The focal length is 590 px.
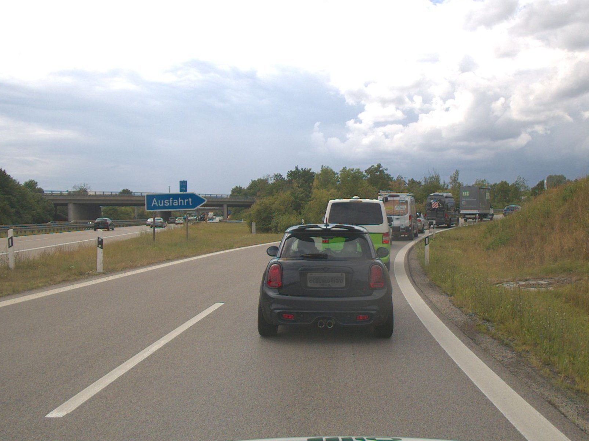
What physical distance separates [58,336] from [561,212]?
1895 centimetres

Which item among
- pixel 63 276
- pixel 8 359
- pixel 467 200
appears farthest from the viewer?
pixel 467 200

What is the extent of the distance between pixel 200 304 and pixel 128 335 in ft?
8.90

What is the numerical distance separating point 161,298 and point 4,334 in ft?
11.4

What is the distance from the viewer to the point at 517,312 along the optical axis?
8.98 metres

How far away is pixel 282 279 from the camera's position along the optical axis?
737 cm

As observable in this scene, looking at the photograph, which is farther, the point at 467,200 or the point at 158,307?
the point at 467,200

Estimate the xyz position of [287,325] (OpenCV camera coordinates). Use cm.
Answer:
(-9, 125, 741)

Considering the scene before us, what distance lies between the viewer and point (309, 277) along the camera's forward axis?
7255 millimetres

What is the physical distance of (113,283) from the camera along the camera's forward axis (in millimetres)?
13491

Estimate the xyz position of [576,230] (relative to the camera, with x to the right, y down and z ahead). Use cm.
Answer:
(839, 27, 1730)

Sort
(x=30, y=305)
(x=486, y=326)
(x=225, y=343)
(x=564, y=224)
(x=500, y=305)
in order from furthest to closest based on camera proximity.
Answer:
(x=564, y=224) → (x=30, y=305) → (x=500, y=305) → (x=486, y=326) → (x=225, y=343)

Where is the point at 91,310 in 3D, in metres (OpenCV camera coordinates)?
(-3.29, 1.39, 9.79)

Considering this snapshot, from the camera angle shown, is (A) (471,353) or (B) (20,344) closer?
(A) (471,353)

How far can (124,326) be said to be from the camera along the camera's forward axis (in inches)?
331

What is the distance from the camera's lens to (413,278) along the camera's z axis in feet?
48.2

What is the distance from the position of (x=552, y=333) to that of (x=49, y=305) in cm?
791

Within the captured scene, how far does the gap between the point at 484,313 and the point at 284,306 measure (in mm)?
3747

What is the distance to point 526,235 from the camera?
22.6m

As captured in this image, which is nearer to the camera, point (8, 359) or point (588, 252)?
point (8, 359)

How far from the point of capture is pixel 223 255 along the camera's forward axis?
72.1 ft

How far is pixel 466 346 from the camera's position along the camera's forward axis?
7.02 m

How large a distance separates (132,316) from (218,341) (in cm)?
236
